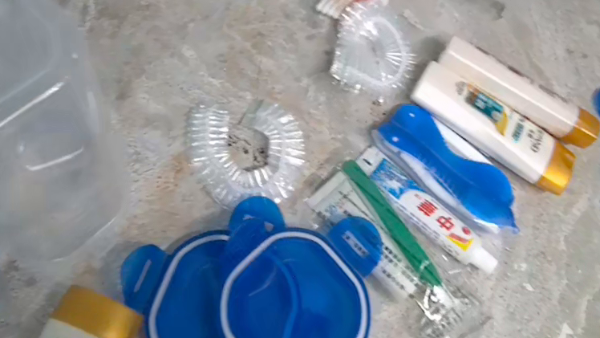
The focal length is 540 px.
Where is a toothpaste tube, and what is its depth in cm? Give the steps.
Position in the image: (411, 198)
Opposite edges: (359, 157), (493, 269)
Size in pixels = sqrt((493 - 359)^2 + (269 - 157)^2) = 175 px
Physical size: about 10.8 cm
Depth = focal length * physical size / size in pixels = 540 * 10.8 / 175 = 33.3 cm
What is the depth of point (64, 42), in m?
0.20
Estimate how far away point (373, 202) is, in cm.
33.9
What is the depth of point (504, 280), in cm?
34.7
